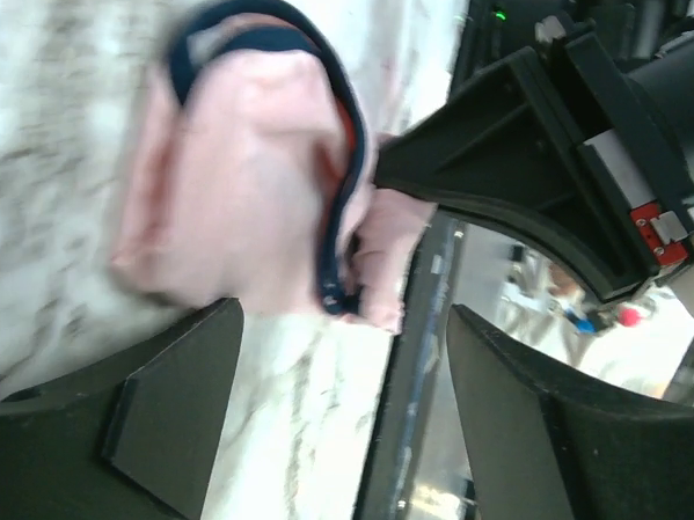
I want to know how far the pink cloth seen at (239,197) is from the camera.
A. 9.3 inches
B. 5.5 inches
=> B. 5.5 inches
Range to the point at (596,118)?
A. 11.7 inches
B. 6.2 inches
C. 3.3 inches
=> B. 6.2 inches
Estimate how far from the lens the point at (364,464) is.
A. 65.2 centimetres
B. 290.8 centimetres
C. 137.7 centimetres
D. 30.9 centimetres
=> D. 30.9 centimetres
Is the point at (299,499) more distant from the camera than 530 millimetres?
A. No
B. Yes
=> A. No
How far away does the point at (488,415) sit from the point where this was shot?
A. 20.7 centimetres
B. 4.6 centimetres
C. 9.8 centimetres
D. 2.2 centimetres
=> C. 9.8 centimetres
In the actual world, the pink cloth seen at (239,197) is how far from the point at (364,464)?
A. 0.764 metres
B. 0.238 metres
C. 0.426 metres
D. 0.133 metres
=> B. 0.238 metres
